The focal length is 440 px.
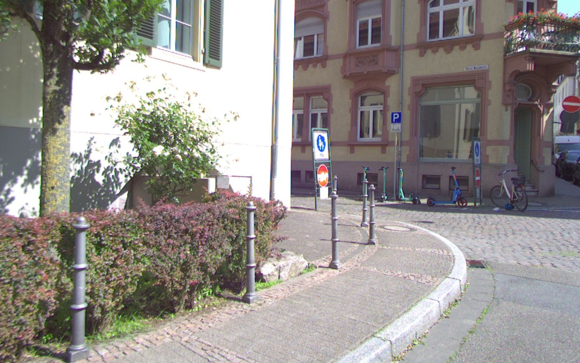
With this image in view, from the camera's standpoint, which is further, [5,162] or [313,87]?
[313,87]

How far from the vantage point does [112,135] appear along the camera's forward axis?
263 inches

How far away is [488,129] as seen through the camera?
15965 millimetres

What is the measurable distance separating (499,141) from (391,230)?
958 centimetres

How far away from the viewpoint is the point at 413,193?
14.8 metres

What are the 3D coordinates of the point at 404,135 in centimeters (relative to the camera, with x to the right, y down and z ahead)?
(458, -178, 1769)

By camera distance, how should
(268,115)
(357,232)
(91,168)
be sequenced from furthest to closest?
1. (268,115)
2. (357,232)
3. (91,168)

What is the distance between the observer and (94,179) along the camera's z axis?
21.3 feet

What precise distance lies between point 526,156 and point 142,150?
52.1 feet

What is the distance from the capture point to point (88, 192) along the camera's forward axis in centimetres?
642

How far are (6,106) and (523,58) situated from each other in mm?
15246

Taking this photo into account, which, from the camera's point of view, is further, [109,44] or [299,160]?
[299,160]

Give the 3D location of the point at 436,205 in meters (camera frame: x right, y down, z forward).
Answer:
(4.66, 0.71, 14.18)

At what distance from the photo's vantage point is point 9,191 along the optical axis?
5.50 metres

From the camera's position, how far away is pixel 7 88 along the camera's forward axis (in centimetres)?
541

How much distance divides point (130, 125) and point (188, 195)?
1598 millimetres

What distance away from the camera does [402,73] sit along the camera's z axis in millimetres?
17569

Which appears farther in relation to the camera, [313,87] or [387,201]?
[313,87]

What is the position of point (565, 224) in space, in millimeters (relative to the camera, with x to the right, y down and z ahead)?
(6232, 923, 10232)

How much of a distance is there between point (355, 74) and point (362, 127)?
4515 millimetres

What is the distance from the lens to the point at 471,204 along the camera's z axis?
48.1ft

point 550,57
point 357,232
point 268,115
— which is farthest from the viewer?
point 550,57

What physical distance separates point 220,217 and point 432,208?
10421 mm
